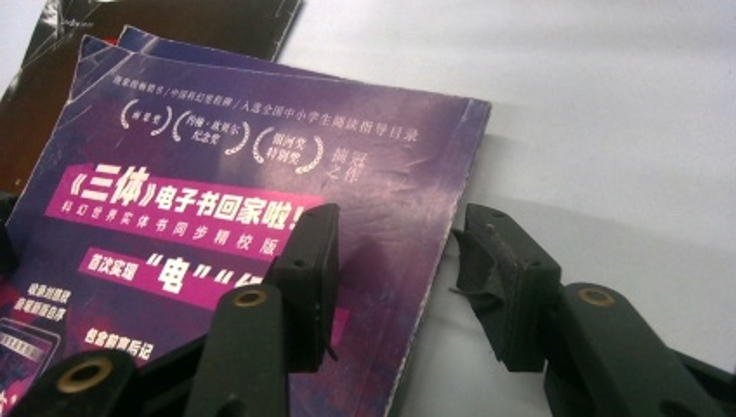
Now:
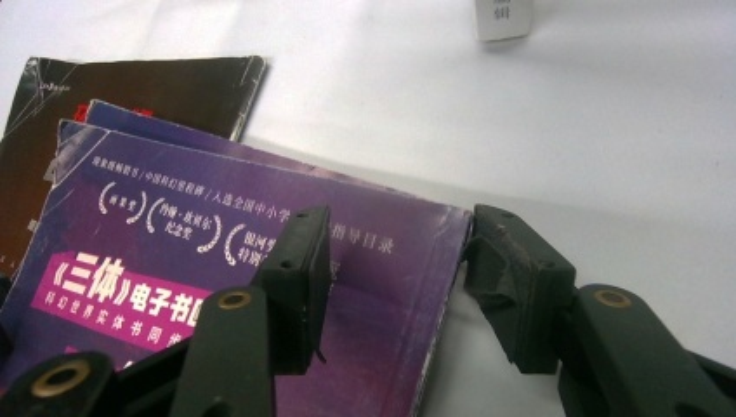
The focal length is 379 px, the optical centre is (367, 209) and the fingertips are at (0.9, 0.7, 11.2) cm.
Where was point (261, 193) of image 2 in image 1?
[290, 100]
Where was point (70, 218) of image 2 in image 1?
[88, 132]
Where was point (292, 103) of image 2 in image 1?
[327, 34]
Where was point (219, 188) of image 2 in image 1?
[248, 98]
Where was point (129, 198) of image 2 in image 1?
[153, 113]
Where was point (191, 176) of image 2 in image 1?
[219, 90]
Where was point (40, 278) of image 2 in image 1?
[55, 189]
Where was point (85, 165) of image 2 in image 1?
[105, 84]
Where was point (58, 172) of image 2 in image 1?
[74, 90]
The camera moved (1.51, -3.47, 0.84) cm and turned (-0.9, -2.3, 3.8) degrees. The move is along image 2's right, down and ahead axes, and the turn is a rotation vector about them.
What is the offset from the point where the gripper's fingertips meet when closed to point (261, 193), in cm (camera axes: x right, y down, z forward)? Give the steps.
Same point in image 1: (290, 100)
Lens distortion: small
With the camera's turn undone = (290, 100) rotated by (0.9, 2.3, -3.8) degrees = (298, 99)
Shift in y = 99 − 193 = -94 px
Pixels from centre = 99 − 209 = -110 px
Depth = (focal length × move down − pixels from centre × move ahead) ÷ shift = (379 × (-3.47) − (-110) × 0.84) ÷ (-94) = (-1315.13 − (-92.4)) ÷ (-94) = -1222.73 ÷ (-94) = 13.0 cm
Right of the camera = (x − centre x) × depth ÷ focal length = (261 − 367) × 13.0 ÷ 379 = -3.6 cm
Down from the camera = (y − centre y) × depth ÷ focal length = (193 − 209) × 13.0 ÷ 379 = -0.5 cm
From the fingertips = (right, down, depth) − fingertips = (-3.6, -0.5, 13.0) − (0.9, 0.7, 11.2) = (-4.5, -1.2, 1.8) cm
Between the fingers? no
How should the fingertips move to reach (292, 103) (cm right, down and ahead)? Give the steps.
Same point in image 1: (327, 34)
Lens distortion: small
With the camera's turn undone = (327, 34) rotated by (0.9, 2.3, -3.8) degrees = (330, 30)
Shift in y = 30 − 103 = -73 px
Pixels from centre = 30 − 209 = -179 px
Depth = (focal length × move down − pixels from centre × move ahead) ÷ shift = (379 × (-3.47) − (-179) × 0.84) ÷ (-73) = (-1315.13 − (-150.36)) ÷ (-73) = -1164.77 ÷ (-73) = 16.0 cm
Right of the camera = (x − centre x) × depth ÷ focal length = (292 − 367) × 16.0 ÷ 379 = -3.2 cm
Down from the camera = (y − centre y) × depth ÷ focal length = (103 − 209) × 16.0 ÷ 379 = -4.5 cm
From the fingertips = (right, down, depth) − fingertips = (-3.2, -4.5, 16.0) − (0.9, 0.7, 11.2) = (-4.1, -5.2, 4.8) cm
Between the fingers? no
